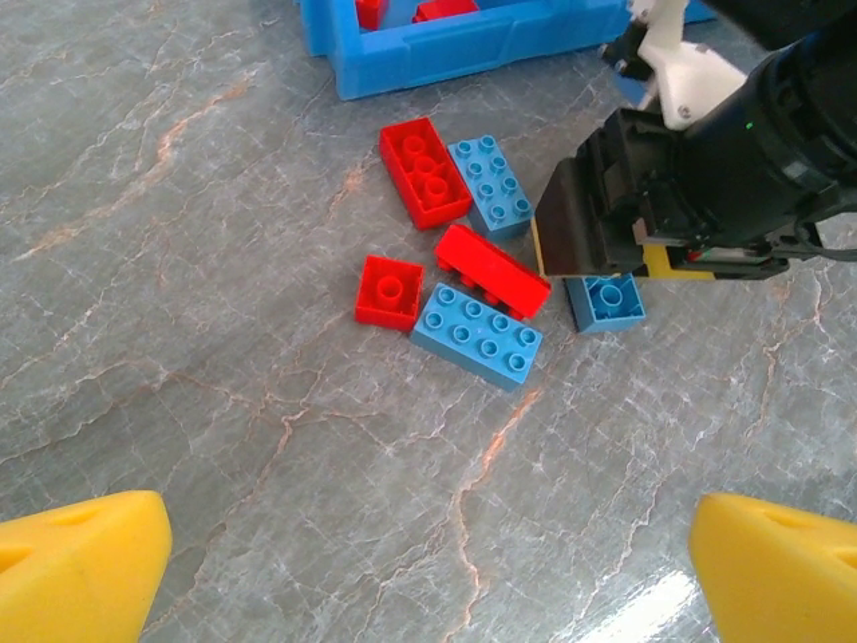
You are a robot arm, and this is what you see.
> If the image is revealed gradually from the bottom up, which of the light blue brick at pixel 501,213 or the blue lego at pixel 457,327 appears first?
the blue lego
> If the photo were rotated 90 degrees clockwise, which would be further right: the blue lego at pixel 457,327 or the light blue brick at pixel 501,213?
the light blue brick
